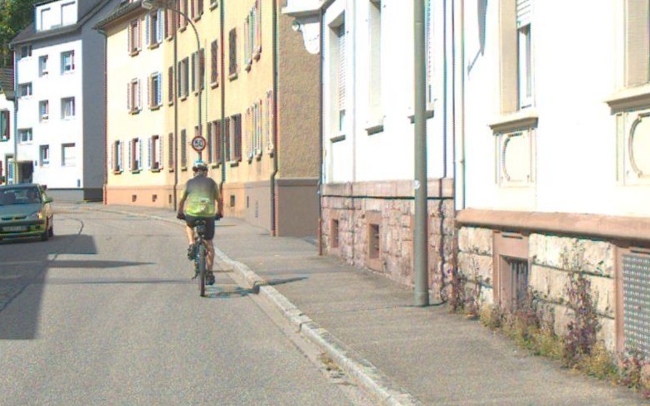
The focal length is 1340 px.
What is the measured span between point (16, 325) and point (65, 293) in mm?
3813

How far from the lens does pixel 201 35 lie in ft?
174

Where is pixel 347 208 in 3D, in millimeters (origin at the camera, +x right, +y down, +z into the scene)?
(357, 85, 22045)

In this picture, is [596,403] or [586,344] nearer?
[596,403]

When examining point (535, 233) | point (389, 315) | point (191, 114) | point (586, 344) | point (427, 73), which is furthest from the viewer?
point (191, 114)

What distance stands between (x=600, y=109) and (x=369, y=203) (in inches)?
394

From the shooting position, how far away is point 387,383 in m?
9.91

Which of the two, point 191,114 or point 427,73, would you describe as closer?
point 427,73

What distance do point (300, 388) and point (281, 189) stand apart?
23.6 meters

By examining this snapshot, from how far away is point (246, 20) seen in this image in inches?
1733

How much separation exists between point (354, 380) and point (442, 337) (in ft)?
5.32

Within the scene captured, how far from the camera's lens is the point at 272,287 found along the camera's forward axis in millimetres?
17964

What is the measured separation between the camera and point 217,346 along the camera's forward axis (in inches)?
497

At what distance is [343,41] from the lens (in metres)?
24.2

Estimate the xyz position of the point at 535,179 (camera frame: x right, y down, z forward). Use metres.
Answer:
(1.80, -0.20, 11.85)

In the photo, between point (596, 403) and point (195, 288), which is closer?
point (596, 403)

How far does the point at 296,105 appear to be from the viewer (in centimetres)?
3382

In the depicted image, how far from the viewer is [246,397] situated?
971cm

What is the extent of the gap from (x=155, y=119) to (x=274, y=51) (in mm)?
30668

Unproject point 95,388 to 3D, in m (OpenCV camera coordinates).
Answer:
(-1.71, 1.32, 9.88)

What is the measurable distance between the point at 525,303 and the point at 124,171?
192 ft

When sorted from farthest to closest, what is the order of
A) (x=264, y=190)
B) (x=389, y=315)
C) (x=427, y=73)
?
(x=264, y=190)
(x=427, y=73)
(x=389, y=315)

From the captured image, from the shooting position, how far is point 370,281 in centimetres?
1835
